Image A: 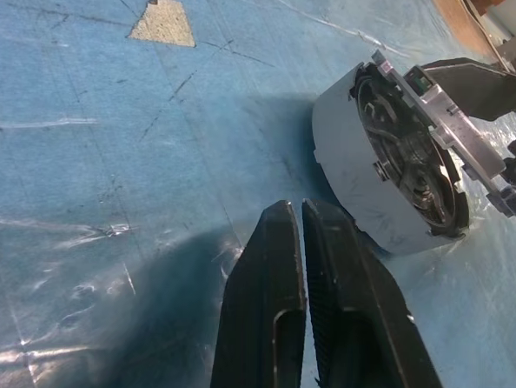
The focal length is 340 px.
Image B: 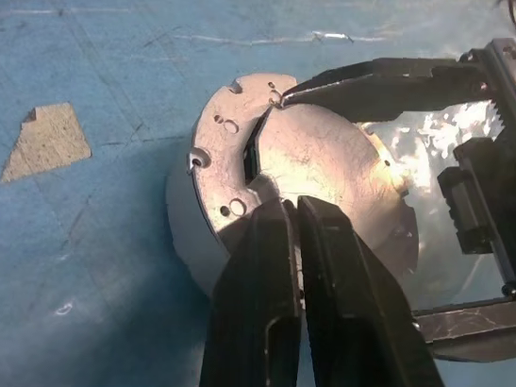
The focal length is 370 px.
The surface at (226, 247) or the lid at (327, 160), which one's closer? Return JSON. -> {"estimate": "surface at (226, 247)"}
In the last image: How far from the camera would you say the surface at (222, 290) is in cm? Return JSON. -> {"estimate_cm": 6.9}
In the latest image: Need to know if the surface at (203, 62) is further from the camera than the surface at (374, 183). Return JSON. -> {"estimate": true}
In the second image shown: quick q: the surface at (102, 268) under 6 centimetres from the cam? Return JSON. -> {"estimate": false}
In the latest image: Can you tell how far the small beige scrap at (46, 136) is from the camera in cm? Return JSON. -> {"estimate_cm": 12.4}
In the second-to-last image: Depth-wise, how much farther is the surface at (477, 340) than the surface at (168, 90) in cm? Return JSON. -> {"estimate_cm": 8.5}
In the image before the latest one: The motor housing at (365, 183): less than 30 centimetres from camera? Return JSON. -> {"estimate": true}
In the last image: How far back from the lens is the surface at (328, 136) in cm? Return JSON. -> {"estimate_cm": 13.3}
